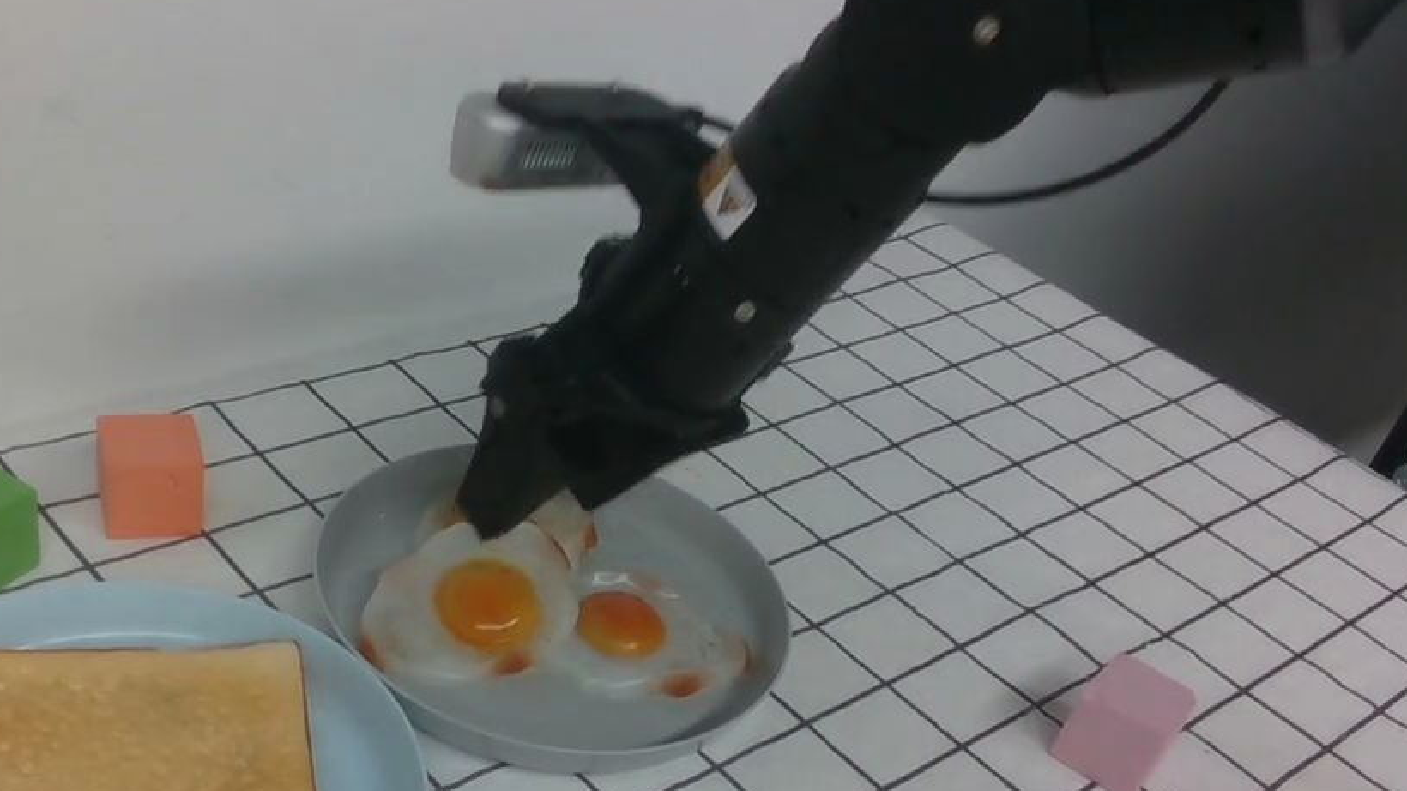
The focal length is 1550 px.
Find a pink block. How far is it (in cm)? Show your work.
Position in the image: (1136, 702)
Edges: (1089, 778), (1156, 672)
Span in the image = √((1156 − 1089)² + (778 − 672)²) = 125 px
Real span ≈ 5.3 cm
Distance = focal length × real span / span in the image = 1550 × 5.3 / 125 = 65.7 cm
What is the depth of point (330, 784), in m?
0.53
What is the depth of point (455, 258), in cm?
78.2
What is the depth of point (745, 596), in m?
0.65
